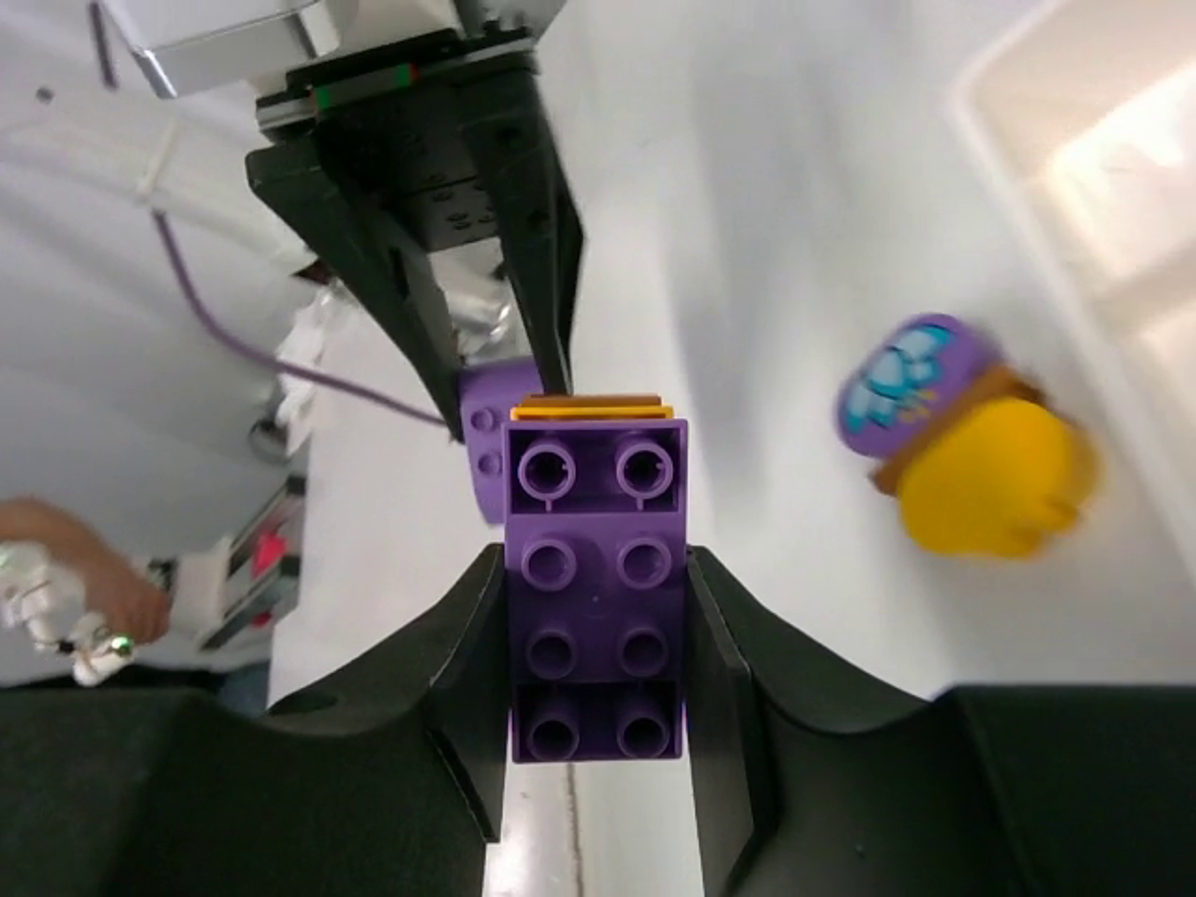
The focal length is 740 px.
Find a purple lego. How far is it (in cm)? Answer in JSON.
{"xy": [595, 486], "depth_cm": 12.8}
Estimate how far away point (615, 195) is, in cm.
51.8
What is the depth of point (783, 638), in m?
0.096
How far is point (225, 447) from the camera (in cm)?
148.4
